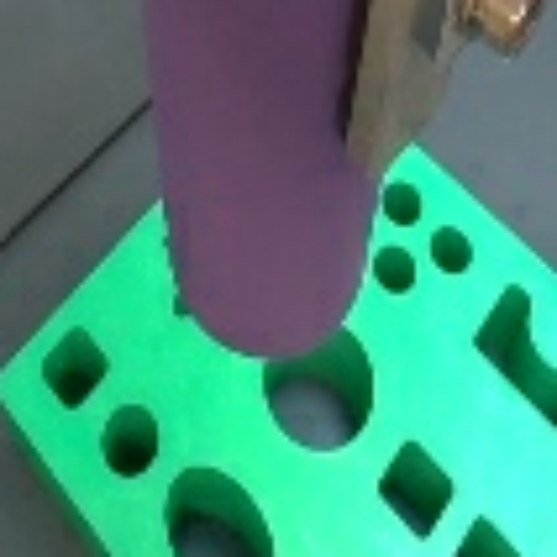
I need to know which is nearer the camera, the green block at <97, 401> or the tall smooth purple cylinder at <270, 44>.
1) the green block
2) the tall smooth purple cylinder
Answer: 2) the tall smooth purple cylinder
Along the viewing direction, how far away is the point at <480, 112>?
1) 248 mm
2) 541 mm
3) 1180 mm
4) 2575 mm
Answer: 2) 541 mm
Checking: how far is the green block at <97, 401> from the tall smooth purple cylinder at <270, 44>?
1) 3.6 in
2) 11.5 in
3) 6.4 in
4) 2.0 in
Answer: 2) 11.5 in
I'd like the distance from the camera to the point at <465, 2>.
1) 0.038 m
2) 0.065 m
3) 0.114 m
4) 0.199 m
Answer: 3) 0.114 m
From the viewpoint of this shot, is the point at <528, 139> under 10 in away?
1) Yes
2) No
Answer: 2) No
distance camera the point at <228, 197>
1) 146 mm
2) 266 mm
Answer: 1) 146 mm
